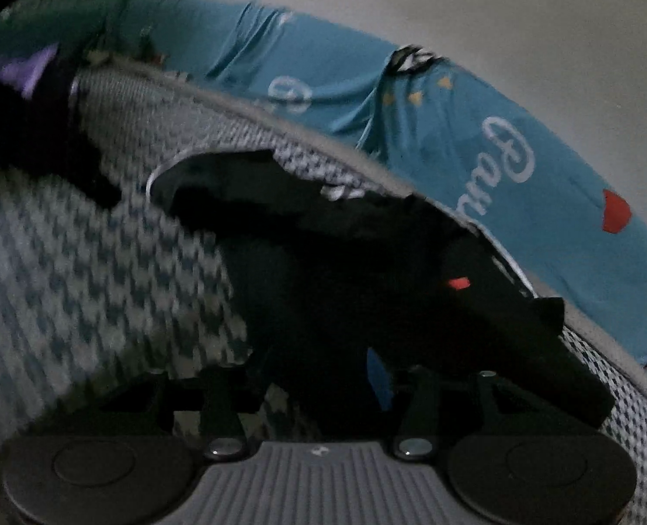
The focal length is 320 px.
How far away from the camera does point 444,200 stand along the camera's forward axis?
36.1 centimetres

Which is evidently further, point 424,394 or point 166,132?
point 166,132

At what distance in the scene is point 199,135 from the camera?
1.087 feet

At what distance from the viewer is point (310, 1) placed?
0.417 meters

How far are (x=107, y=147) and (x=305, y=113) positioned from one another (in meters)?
0.248

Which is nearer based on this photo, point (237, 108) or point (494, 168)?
point (494, 168)

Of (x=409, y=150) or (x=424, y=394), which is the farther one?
(x=409, y=150)

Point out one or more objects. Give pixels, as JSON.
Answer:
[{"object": "black garment", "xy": [339, 278]}]

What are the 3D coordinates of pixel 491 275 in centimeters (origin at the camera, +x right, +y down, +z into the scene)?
(13.9, 1.0, 24.6)

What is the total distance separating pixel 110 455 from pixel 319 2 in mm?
592

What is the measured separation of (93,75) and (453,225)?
631 mm

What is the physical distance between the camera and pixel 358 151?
0.378m

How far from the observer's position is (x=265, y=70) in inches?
15.99

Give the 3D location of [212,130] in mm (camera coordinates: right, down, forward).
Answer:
(-129, -156, 348)

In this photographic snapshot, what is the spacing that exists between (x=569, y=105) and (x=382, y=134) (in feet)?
0.939

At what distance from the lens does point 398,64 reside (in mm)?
337

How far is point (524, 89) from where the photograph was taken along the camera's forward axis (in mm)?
347

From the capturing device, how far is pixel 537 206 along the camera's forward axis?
0.318m
